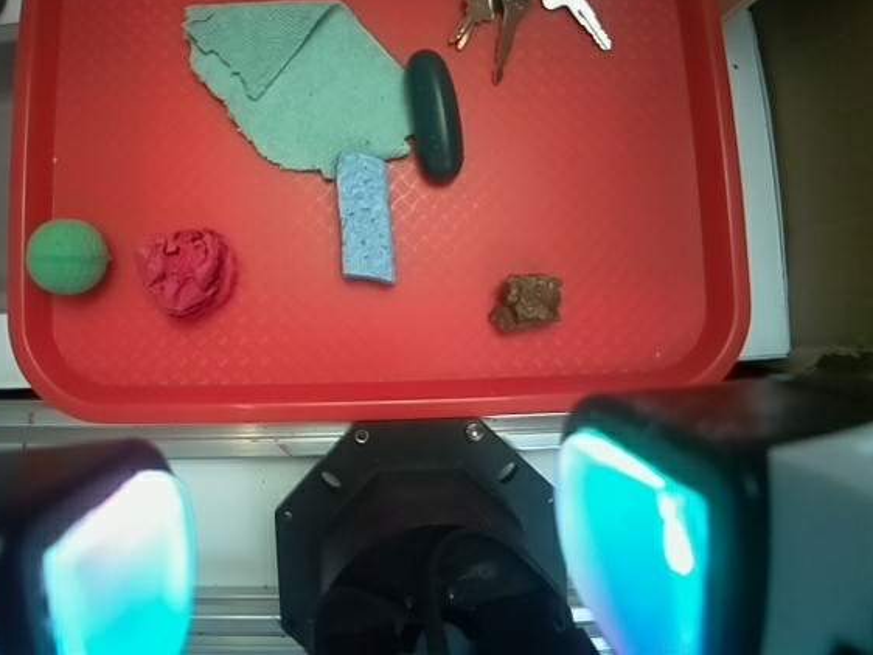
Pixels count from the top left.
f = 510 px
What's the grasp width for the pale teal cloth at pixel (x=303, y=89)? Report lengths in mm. Approx. 120 mm.
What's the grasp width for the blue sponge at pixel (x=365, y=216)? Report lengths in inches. Approx. 1 in.
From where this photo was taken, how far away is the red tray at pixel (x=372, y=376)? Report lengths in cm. Approx. 31 cm.
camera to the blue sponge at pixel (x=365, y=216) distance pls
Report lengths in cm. Approx. 30 cm.
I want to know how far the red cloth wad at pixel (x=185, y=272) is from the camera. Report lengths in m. Approx. 0.29 m.
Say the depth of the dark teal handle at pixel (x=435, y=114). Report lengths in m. Approx. 0.30 m.
